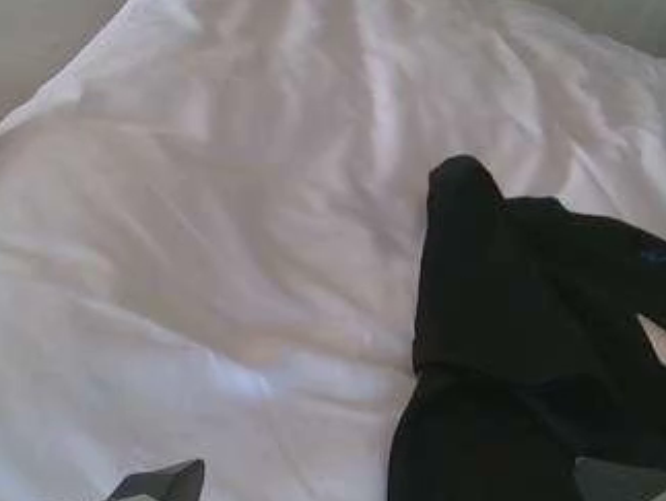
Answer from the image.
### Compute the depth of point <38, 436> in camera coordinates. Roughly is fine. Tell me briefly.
275 millimeters from the camera.

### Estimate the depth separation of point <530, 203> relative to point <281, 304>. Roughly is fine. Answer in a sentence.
It's 232 millimeters deeper.

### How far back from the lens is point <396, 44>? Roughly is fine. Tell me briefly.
Estimated at 959 millimeters.

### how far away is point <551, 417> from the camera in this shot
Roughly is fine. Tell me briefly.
394 millimeters from the camera.

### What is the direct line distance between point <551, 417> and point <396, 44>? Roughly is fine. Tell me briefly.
Approximately 652 millimeters.

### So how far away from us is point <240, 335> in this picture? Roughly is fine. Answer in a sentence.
The camera is 379 millimeters from point <240, 335>.

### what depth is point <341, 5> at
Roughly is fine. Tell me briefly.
Depth: 1073 millimeters.

